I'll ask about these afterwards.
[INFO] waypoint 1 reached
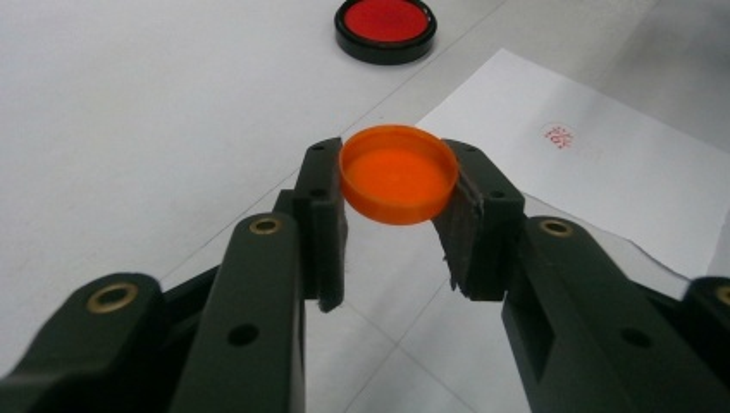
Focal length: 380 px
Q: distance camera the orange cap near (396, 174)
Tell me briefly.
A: Estimated at 3 inches.
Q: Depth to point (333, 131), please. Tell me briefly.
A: Looks like 8 inches.
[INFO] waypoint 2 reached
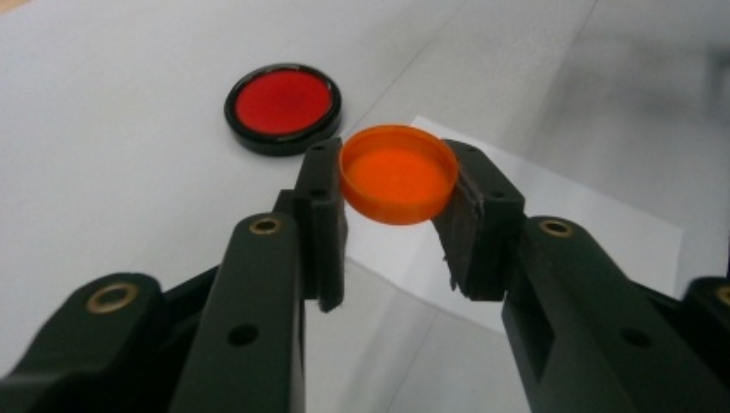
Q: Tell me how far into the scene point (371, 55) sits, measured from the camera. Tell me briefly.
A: Maybe 10 inches.
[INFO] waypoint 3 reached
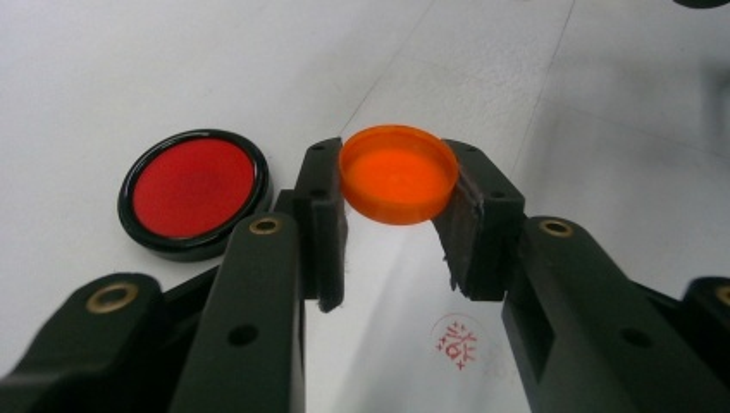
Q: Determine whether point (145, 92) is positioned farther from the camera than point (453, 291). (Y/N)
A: Y.
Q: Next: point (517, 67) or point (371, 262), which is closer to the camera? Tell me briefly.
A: Going with point (371, 262).
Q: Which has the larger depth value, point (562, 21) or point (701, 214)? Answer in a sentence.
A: Point (562, 21) is farther.
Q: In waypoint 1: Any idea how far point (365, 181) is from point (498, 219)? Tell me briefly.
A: About 1 inch.
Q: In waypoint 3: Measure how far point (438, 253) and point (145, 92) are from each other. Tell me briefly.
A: Looks like 8 inches.
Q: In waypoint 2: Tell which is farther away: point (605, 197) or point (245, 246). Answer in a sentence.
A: Point (605, 197) sits farther back.
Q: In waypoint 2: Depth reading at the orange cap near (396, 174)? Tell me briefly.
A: 3 inches or so.
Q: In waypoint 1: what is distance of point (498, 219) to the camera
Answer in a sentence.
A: I'd say 3 inches.
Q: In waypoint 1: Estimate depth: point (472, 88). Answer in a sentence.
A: Its depth is about 9 inches.
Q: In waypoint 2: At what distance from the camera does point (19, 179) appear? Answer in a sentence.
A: The depth is 8 inches.
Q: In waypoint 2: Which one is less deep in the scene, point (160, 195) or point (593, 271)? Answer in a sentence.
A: Point (593, 271) is in front.
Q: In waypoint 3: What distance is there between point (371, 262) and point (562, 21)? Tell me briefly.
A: 9 inches or so.
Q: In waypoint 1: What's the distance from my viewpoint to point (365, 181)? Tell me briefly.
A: Around 3 inches.
